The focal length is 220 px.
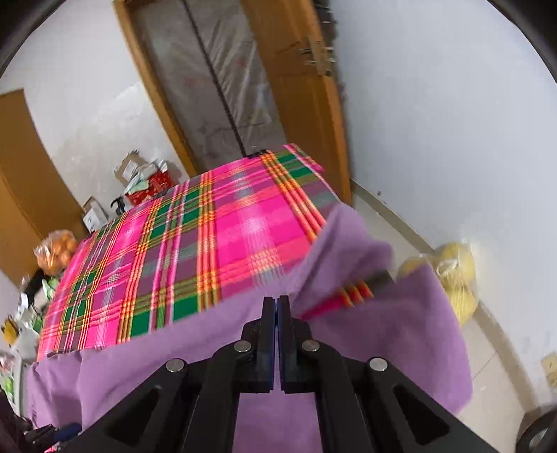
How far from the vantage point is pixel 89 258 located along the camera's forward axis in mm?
401

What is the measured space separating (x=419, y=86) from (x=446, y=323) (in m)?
0.793

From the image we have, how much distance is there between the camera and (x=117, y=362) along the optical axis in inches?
6.22

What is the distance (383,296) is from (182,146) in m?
1.534

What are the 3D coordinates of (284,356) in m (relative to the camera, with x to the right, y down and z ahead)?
(0.002, 0.048, 0.071)

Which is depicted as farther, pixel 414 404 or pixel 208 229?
pixel 208 229

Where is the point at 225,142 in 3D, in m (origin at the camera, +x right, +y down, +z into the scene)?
(-0.446, -0.714, 1.703)

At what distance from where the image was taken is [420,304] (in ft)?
0.440

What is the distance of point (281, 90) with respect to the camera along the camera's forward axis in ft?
4.149

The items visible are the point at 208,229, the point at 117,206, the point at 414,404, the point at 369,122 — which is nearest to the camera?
the point at 414,404

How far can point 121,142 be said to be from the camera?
44.78 inches

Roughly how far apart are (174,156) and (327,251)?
147.8 centimetres

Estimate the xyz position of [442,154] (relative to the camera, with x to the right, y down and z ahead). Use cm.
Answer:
(58.4, -27.5, 58.1)

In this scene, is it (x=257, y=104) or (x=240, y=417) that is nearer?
(x=240, y=417)

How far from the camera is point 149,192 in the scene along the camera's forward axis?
1.172 m

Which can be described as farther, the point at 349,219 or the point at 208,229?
the point at 208,229

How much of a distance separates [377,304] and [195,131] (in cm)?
179.0

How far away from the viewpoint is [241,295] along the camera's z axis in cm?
20.2

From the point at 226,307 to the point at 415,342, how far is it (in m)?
0.171

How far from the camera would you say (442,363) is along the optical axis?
0.098m

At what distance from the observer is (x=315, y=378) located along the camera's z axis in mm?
60

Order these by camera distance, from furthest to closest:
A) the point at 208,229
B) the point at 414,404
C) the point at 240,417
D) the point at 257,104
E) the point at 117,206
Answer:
the point at 257,104 > the point at 117,206 > the point at 208,229 > the point at 240,417 > the point at 414,404

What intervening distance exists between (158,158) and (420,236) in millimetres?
1593
